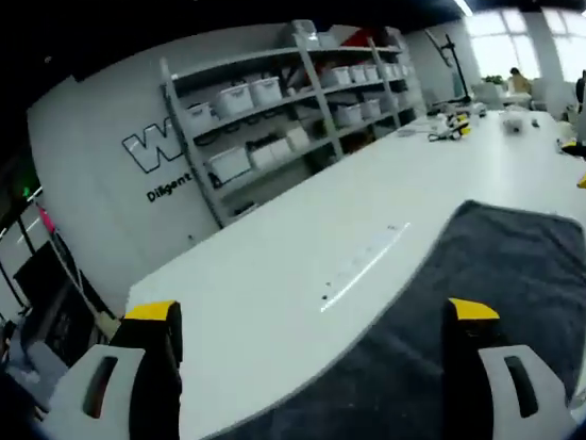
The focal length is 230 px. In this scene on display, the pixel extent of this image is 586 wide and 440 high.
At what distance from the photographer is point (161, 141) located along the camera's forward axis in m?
2.02

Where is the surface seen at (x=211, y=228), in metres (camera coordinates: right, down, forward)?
(-0.947, 0.106, 2.491)

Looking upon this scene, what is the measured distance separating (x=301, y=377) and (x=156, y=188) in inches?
94.66

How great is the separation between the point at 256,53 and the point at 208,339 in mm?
2328

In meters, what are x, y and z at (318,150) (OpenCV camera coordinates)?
(0.346, -0.950, 2.991)

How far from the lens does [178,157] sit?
7.084 ft

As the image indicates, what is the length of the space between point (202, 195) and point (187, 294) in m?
2.05

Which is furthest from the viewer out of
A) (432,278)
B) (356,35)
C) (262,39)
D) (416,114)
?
(416,114)

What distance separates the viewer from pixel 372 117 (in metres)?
2.91

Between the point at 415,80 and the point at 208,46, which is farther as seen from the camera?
the point at 415,80

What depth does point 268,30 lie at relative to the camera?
239.5cm

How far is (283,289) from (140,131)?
240.2 cm

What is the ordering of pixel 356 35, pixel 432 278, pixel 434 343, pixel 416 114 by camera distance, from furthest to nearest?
pixel 416 114 > pixel 356 35 > pixel 432 278 > pixel 434 343

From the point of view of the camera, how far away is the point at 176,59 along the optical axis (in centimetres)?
187.4

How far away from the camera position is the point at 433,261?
324 millimetres

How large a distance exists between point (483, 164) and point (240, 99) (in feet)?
6.24

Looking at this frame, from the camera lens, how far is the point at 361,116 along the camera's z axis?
2841mm

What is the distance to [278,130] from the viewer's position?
9.034ft

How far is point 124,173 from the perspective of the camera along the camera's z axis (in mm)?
1845

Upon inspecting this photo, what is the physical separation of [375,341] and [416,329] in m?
0.06

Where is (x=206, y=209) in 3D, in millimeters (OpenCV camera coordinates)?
(-980, -110, 2434)

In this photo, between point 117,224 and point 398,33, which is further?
point 398,33

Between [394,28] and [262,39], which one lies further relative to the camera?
[394,28]
